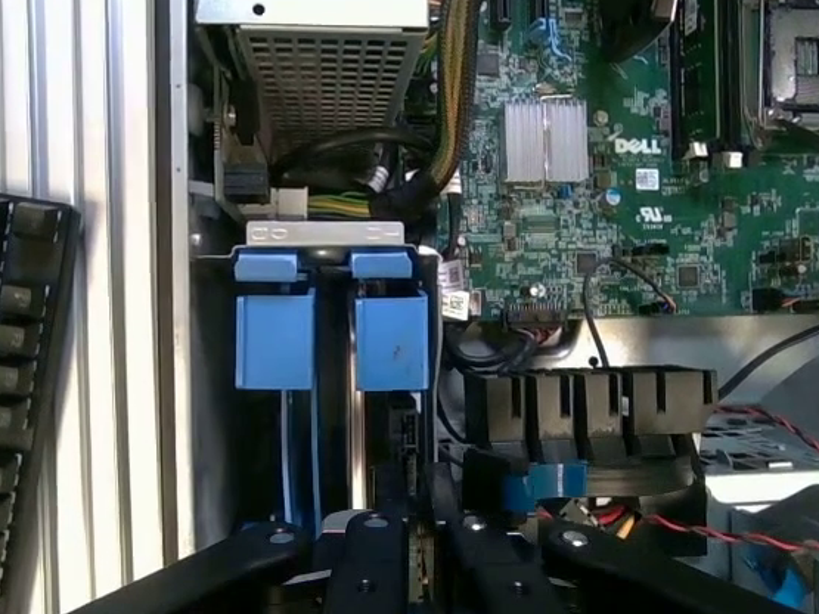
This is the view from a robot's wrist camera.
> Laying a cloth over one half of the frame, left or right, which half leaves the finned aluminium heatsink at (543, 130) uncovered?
left
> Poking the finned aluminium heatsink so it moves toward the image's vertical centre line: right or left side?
right
